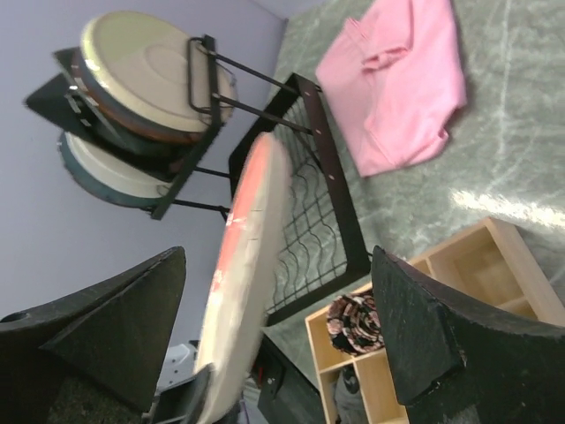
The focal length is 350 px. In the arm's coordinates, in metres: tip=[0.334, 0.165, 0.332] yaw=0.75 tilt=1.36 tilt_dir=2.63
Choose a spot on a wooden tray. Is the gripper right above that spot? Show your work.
Wooden tray: pixel (487, 262)
Where the gripper would land: (562, 293)
Gap right in the image ≈ -0.060 m
Gap up in the image ≈ 0.038 m
Image right, in the arm's axes = (cos(yaw), sin(yaw)) = (cos(0.75), sin(0.75)) = (0.732, 0.682)
Image up, in the arm's axes = (-sin(yaw), cos(yaw)) = (-0.682, 0.732)
Move = gap right × image right + gap up × image up = -0.060 × (0.732, 0.682) + 0.038 × (-0.682, 0.732) = (-0.070, -0.013) m
Target = tip + move = (0.334, 0.165) + (-0.070, -0.013) = (0.264, 0.152) m
Distance to move = √((-0.070)² + (-0.013)²) = 0.071 m
Lined up (within 0.02 m)? 0.071 ≥ 0.02, so no
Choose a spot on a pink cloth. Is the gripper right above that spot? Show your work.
Pink cloth: pixel (391, 79)
Where the gripper would land: (562, 293)
Gap right in the image ≈ -0.136 m
Gap up in the image ≈ 0.315 m
Image right, in the arm's axes = (cos(yaw), sin(yaw)) = (cos(0.75), sin(0.75)) = (0.732, 0.682)
Image up, in the arm's axes = (-sin(yaw), cos(yaw)) = (-0.682, 0.732)
Move = gap right × image right + gap up × image up = -0.136 × (0.732, 0.682) + 0.315 × (-0.682, 0.732) = (-0.314, 0.138) m
Target = tip + move = (0.334, 0.165) + (-0.314, 0.138) = (0.020, 0.303) m
Distance to move = √((-0.314)² + 0.138²) = 0.343 m
Lined up (within 0.02 m)? 0.343 ≥ 0.02, so no
